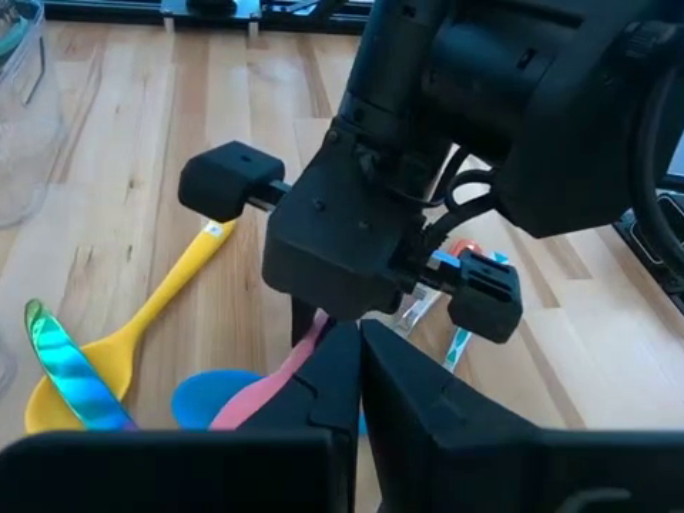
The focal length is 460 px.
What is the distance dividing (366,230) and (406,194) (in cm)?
2.7

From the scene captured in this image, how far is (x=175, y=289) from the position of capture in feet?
0.990

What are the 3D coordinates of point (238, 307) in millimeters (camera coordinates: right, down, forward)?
(-70, 34, 307)

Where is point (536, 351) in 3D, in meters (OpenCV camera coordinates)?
(0.132, 0.064, 0.319)

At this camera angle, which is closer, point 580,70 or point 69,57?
point 580,70

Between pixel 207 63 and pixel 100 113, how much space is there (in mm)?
148

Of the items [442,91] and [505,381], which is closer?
[442,91]

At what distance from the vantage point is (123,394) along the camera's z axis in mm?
246

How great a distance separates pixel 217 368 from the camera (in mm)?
274

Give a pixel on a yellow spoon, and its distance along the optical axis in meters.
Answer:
(160, 305), 0.290 meters

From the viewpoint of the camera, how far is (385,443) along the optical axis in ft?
0.263

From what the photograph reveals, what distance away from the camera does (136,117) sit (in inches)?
17.13

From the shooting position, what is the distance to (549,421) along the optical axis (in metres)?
0.284

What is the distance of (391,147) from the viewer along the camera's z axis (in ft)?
0.660

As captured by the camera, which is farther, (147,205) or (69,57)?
(69,57)

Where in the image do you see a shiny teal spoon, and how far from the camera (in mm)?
[74,376], 239 mm

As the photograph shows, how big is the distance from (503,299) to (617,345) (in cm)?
16.5

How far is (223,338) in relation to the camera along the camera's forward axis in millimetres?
288

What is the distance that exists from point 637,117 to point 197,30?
573 mm
